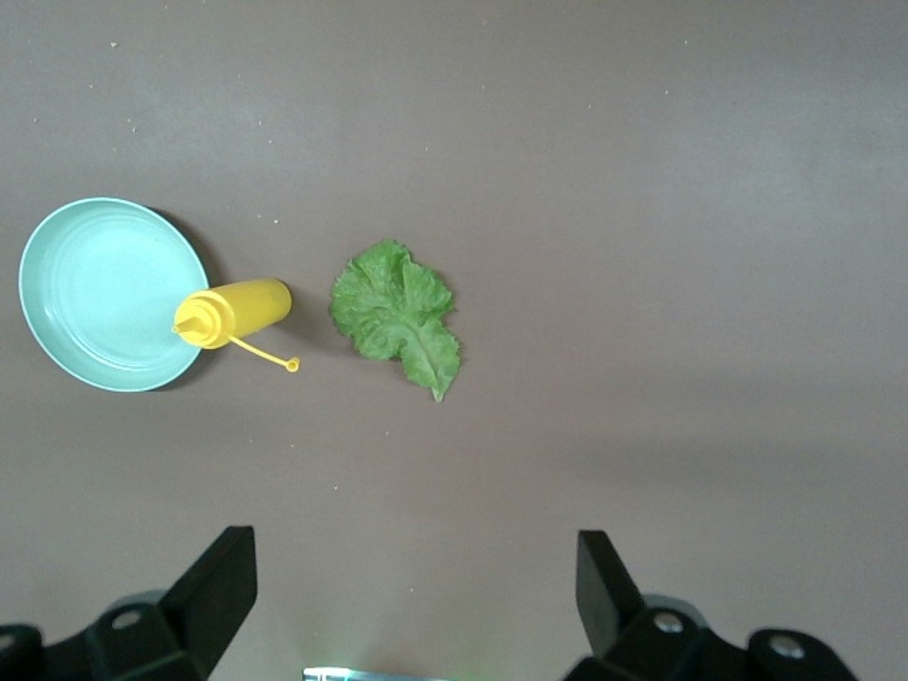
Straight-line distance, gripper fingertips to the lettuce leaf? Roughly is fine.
405 mm.
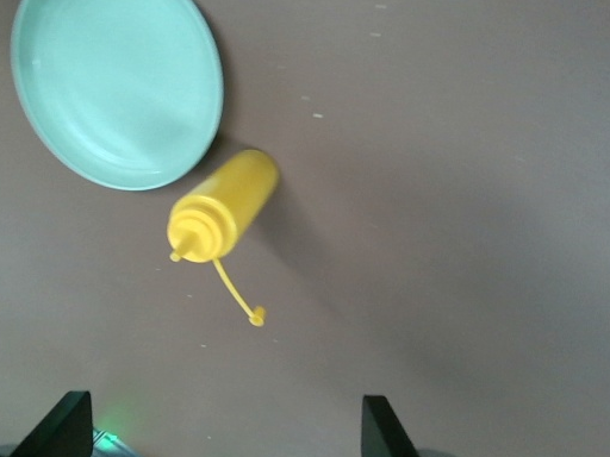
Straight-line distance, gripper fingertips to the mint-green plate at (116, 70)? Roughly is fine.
354 mm.
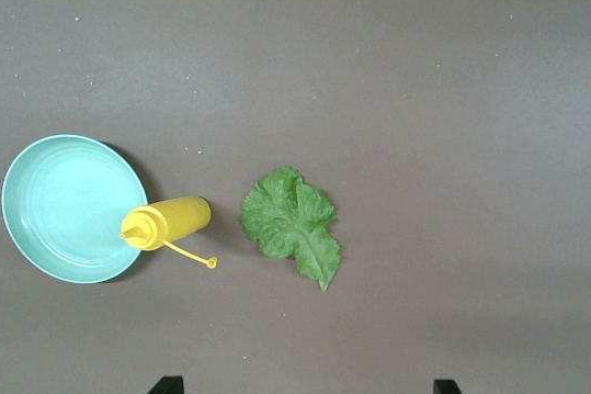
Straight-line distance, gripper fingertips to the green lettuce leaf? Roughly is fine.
407 mm.
